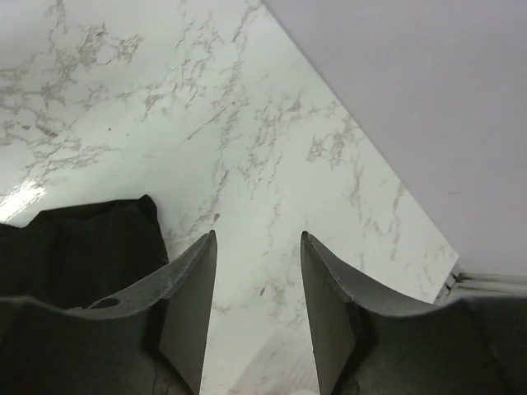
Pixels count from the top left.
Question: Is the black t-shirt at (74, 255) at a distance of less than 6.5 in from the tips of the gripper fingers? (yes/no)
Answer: no

